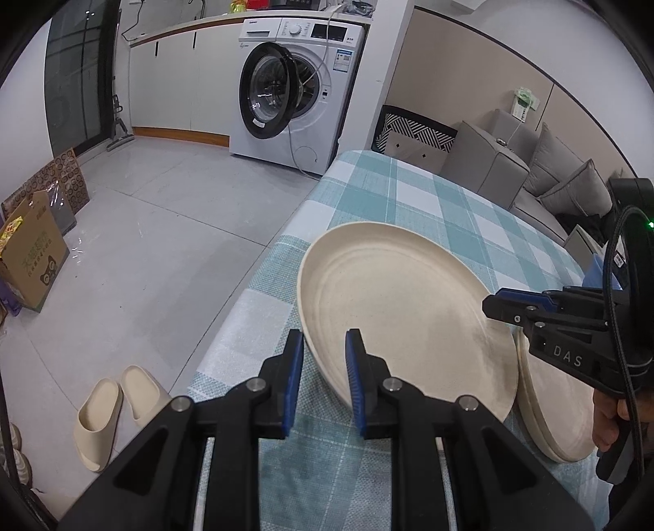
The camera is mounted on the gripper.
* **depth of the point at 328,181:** 33.4 centimeters.
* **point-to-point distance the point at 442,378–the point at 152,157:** 179.0 centimeters.
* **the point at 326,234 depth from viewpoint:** 19.0 centimeters.
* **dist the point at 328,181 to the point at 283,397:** 31.0 centimeters.
